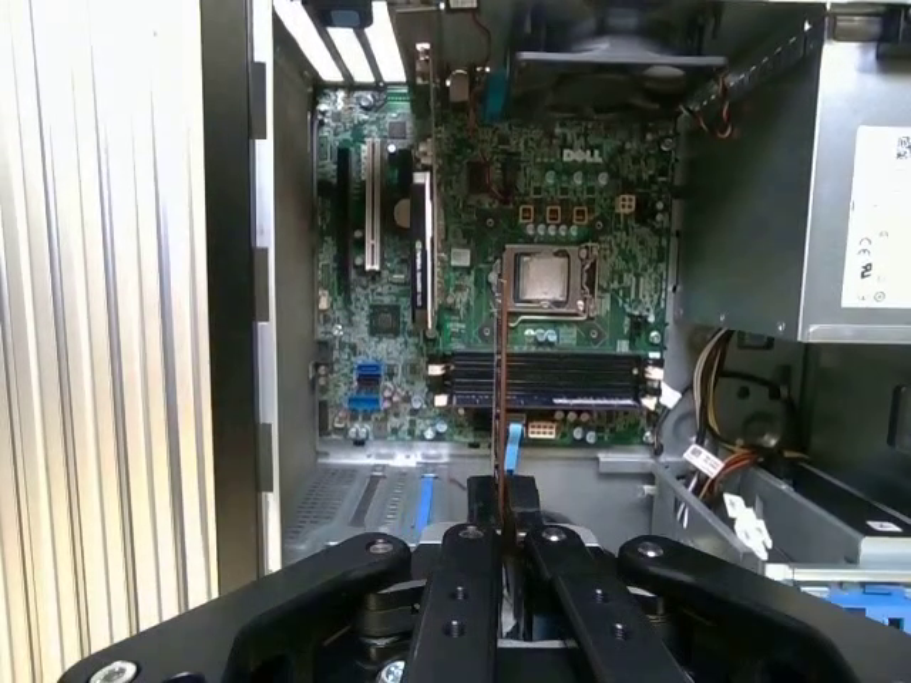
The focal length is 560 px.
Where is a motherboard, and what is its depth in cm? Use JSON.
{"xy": [555, 207], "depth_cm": 37.8}
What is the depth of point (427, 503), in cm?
34.5
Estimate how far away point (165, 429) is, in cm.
41.8
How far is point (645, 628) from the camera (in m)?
0.079
